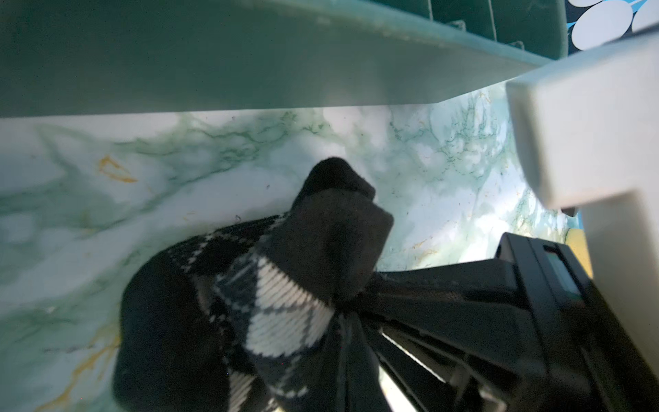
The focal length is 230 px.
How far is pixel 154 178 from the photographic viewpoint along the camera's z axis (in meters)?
0.09

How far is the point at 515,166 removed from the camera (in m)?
0.30

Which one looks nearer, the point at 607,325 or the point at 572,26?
the point at 607,325

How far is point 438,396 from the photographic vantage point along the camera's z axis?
9.6 cm

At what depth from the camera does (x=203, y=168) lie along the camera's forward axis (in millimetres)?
102

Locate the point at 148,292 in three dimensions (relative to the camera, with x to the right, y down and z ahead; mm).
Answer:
(-65, 32, 77)

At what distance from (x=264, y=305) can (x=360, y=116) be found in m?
0.12

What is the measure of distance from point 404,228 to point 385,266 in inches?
1.22

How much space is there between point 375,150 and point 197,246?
11.7cm

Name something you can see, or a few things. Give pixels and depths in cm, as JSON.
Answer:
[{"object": "sock fabric", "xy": [285, 292], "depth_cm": 6.7}]

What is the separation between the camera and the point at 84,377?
79 mm

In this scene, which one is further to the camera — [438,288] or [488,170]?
[488,170]

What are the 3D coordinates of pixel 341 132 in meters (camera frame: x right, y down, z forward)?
(-0.001, -0.034, 0.145)

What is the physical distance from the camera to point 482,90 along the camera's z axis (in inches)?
10.11

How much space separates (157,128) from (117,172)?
0.83 inches

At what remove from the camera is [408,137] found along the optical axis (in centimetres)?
18.2

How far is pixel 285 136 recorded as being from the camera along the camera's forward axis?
0.12 m

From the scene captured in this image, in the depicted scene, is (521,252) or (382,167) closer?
(521,252)
